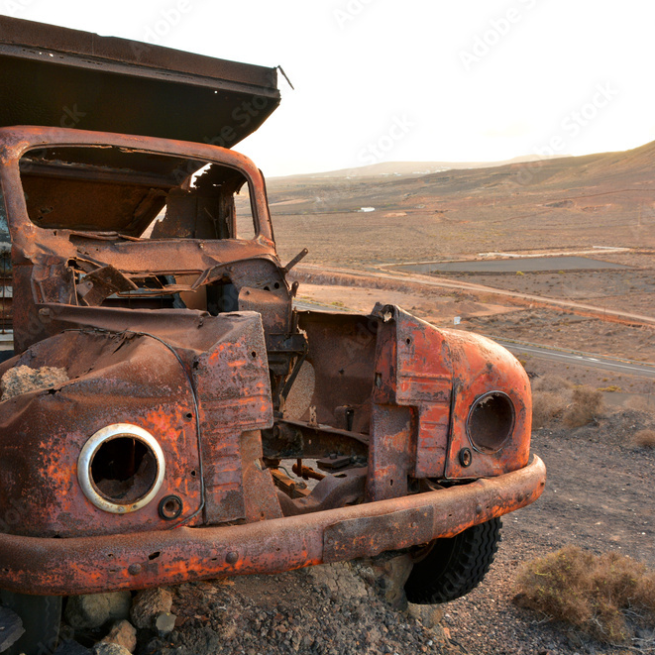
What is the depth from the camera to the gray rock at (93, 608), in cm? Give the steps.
Edge pixels: (64, 613), (130, 607)
True size parallel to the image plane ~ 24.8 cm
Size in the image = sqrt((130 - 64)**2 + (613 - 607)**2) = 66 px
Focal length ~ 690 px
Distance from the camera = focal length * true size / size in the image = 690 * 24.8 / 66 = 259.3 cm
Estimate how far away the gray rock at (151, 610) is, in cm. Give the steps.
Edge pixels: (130, 609), (171, 609)
True size parallel to the image plane ~ 16.1 cm
Size in the image = 171 - 130 = 41 px
Distance from the camera = focal length * true size / size in the image = 690 * 16.1 / 41 = 271.0 cm
